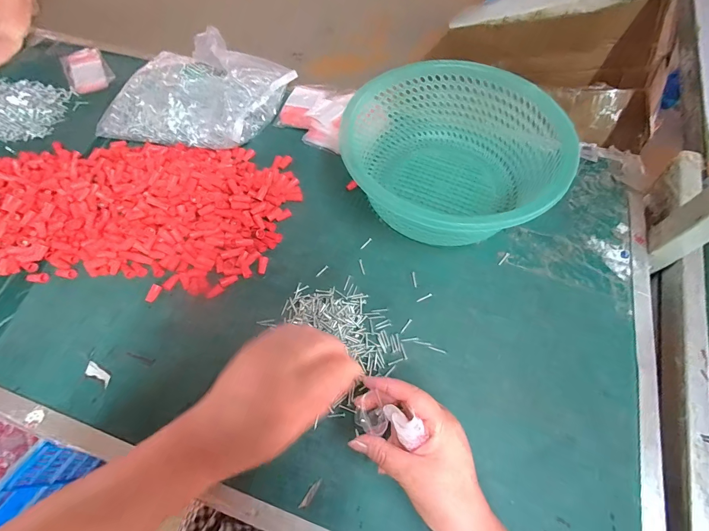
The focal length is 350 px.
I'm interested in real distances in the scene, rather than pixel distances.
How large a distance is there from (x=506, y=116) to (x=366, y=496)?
0.503 metres

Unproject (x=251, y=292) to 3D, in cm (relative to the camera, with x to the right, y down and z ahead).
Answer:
(-12.7, 3.4, 42.8)

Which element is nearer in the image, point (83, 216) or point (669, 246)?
point (669, 246)

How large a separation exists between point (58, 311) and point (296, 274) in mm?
301

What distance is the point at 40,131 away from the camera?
58.8 centimetres

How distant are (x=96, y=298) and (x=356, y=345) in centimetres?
33.8

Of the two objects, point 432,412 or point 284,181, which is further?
point 284,181

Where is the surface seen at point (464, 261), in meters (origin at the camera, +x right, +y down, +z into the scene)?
(0.141, -0.005, 0.441)

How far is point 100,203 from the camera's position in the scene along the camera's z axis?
492 mm

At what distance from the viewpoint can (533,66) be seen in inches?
45.10

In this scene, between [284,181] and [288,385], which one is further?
[284,181]

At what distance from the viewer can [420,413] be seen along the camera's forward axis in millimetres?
279

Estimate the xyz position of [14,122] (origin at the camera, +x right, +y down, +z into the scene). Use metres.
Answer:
(-0.565, -0.239, 0.579)

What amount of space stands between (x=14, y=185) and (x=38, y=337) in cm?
22.1

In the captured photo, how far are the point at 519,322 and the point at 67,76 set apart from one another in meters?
0.878

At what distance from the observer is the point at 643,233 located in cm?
45.7

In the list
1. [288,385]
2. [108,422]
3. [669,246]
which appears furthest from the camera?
[669,246]

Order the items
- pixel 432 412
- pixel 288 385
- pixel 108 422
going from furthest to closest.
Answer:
1. pixel 108 422
2. pixel 432 412
3. pixel 288 385

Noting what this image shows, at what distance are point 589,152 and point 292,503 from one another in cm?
61.3

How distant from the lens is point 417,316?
1.341ft

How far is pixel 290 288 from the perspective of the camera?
0.431 metres

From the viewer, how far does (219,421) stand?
0.241 meters

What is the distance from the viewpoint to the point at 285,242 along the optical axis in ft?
1.525
